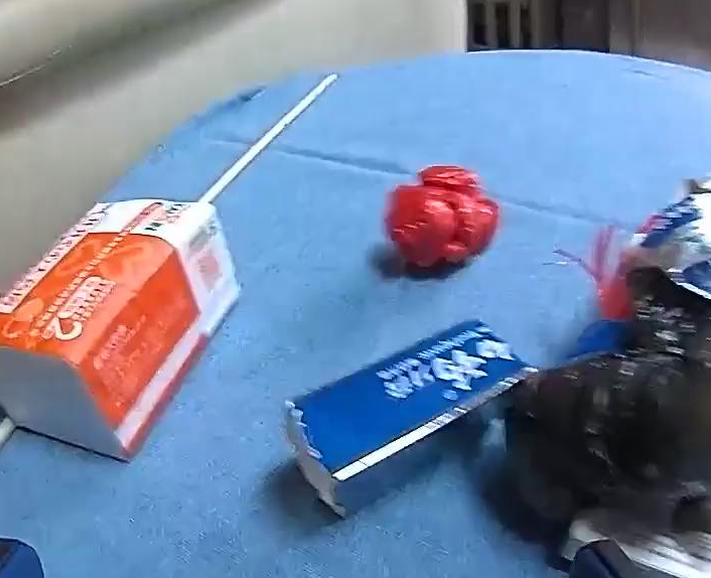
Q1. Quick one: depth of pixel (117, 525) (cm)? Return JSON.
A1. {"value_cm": 22}

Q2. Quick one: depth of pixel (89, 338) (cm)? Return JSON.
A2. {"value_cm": 21}

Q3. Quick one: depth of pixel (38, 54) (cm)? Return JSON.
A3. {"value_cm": 42}

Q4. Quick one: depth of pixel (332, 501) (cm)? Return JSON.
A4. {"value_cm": 19}

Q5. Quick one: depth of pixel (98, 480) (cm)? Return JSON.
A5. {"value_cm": 23}

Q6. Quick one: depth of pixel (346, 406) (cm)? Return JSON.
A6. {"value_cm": 20}

